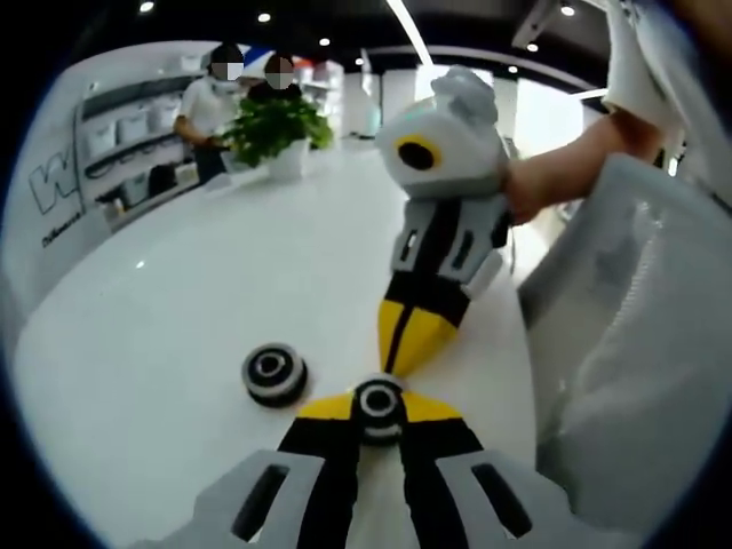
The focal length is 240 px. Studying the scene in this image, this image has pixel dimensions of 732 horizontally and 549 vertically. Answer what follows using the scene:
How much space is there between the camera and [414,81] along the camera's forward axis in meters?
3.733

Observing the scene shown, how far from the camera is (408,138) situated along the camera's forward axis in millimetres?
120

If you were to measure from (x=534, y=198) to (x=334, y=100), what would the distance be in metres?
4.838

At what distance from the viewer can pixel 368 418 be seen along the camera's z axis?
0.111m

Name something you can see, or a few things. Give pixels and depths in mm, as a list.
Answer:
- potted plant (276,127): 565 mm

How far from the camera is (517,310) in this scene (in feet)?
0.672

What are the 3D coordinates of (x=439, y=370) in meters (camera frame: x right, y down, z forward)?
(0.046, 0.063, 0.158)

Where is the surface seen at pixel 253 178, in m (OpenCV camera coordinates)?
(-0.476, -0.399, 0.816)

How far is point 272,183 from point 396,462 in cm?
79.0

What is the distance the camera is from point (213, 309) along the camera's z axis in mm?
207

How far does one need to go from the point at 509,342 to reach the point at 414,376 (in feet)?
0.288

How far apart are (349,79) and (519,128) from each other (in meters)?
3.657

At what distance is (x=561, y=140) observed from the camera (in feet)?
10.377

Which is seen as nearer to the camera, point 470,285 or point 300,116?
point 470,285

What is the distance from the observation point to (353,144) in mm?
1735

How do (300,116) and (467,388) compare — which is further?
(300,116)

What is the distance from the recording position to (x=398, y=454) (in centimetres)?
10.9

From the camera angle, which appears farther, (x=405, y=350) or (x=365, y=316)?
(x=365, y=316)
